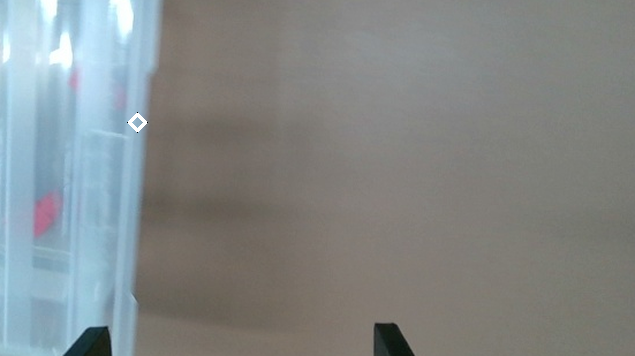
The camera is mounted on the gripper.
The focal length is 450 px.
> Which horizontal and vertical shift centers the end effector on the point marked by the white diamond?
Left: 9.3 centimeters; up: 7.5 centimeters
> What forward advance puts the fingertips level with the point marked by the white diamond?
19.7 centimeters
